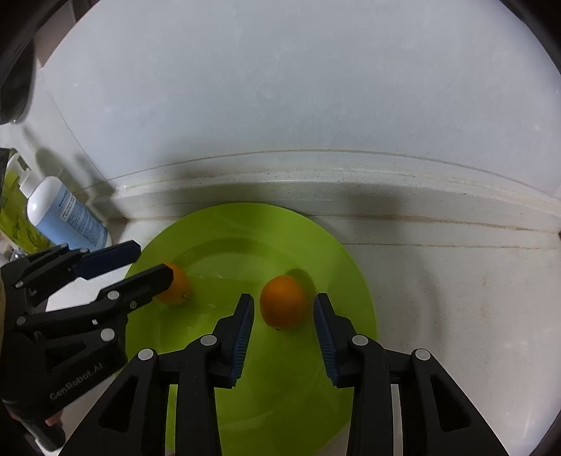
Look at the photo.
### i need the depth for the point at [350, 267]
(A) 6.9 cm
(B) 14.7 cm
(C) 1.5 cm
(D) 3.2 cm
(B)

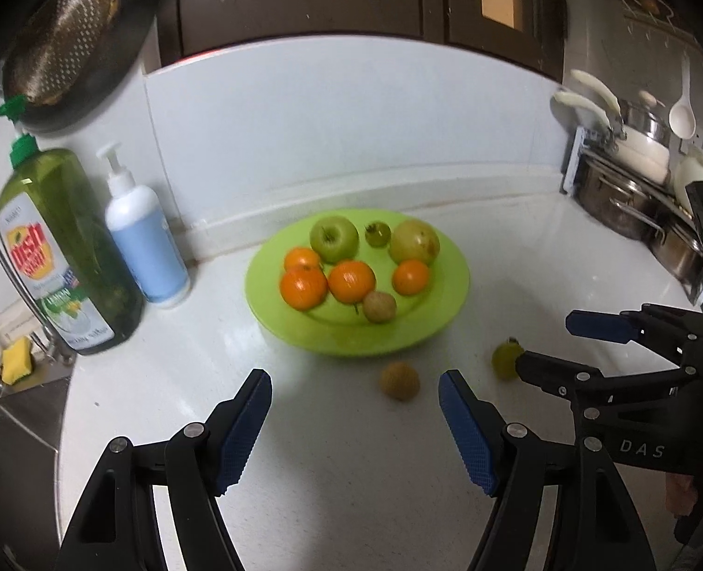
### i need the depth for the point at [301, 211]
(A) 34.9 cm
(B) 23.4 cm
(A)

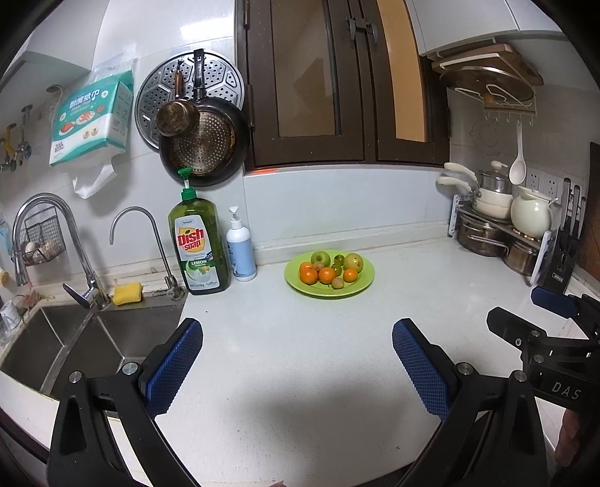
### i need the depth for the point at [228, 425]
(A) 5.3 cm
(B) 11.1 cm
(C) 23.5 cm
(C)

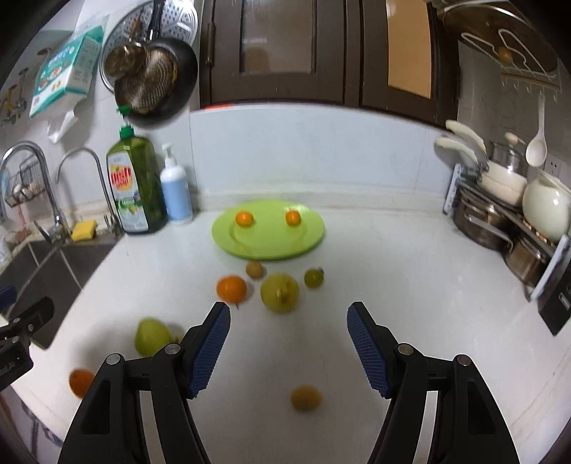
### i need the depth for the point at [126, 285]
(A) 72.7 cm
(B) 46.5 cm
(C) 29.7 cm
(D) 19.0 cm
(C)

